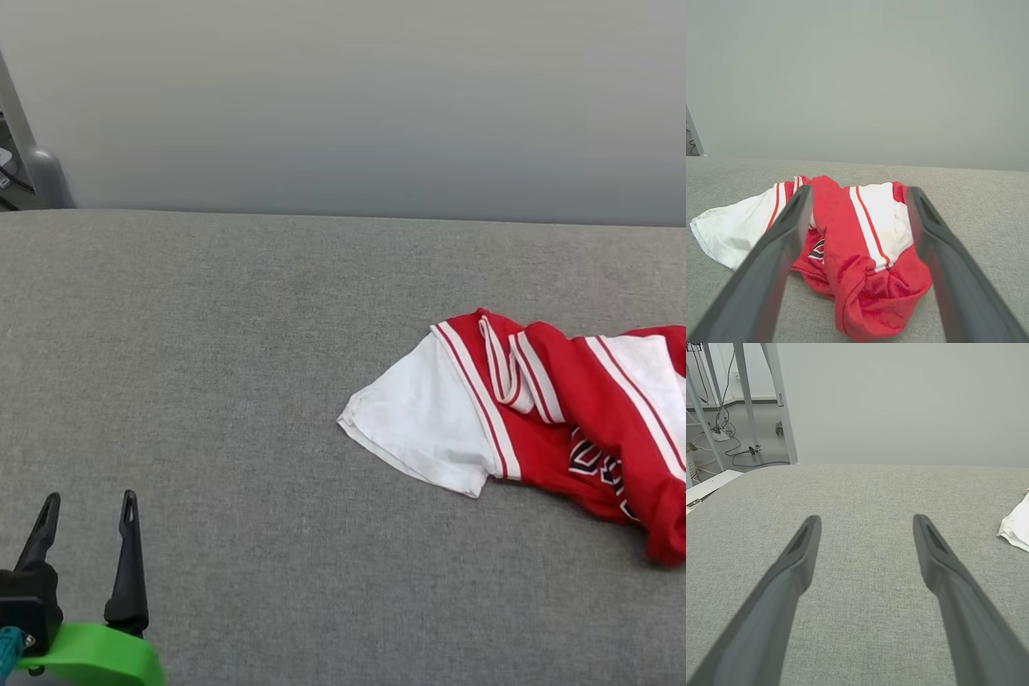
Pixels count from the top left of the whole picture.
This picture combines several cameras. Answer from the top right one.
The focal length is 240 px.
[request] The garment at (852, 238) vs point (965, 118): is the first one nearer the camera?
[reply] Yes.
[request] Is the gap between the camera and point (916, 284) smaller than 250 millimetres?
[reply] Yes.
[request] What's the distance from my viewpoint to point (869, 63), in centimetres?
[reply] Approximately 56.8 centimetres.
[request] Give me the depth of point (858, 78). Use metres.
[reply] Approximately 0.589 metres.
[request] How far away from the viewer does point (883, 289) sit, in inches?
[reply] Approximately 7.3 inches.
